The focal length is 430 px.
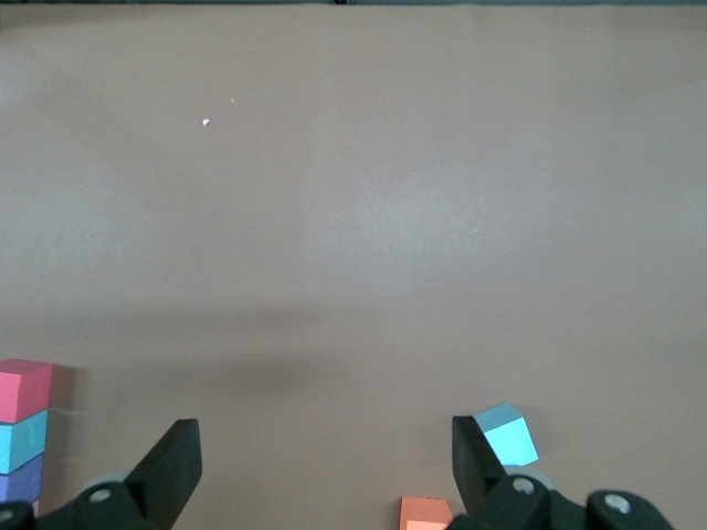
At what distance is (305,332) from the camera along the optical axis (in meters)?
0.587

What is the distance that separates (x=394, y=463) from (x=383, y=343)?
0.169m

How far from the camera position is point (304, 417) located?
1.935 ft

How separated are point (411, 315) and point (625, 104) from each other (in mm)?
419

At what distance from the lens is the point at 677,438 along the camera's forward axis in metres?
0.600

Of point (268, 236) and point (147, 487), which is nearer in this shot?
point (147, 487)

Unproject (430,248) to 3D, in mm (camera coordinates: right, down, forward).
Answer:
(102, -24, 589)

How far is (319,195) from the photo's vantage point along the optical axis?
58.4 centimetres

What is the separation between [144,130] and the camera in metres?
0.579

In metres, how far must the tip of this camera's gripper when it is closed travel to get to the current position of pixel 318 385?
0.440

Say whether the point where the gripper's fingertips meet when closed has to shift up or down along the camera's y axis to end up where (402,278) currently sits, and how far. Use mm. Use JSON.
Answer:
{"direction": "up", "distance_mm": 43}

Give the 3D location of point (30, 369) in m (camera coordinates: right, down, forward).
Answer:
(-0.424, 0.133, 0.550)

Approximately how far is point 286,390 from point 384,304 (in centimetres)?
18.0

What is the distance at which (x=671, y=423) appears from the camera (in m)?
0.599

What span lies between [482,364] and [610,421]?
201 mm

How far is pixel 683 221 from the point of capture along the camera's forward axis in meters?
0.594

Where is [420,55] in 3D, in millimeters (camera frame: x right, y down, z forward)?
(88, -289, 583)

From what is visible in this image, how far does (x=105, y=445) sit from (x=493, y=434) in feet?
1.717

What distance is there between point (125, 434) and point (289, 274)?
1.044 ft

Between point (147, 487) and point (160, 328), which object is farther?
point (160, 328)

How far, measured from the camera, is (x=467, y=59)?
0.584 meters

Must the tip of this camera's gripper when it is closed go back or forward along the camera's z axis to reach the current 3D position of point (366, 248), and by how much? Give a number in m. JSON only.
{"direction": "forward", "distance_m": 0.423}

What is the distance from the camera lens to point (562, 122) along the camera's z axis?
588mm

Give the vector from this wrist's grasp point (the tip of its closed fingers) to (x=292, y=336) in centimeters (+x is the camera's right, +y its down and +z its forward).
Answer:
(-7.7, 3.6, 42.3)
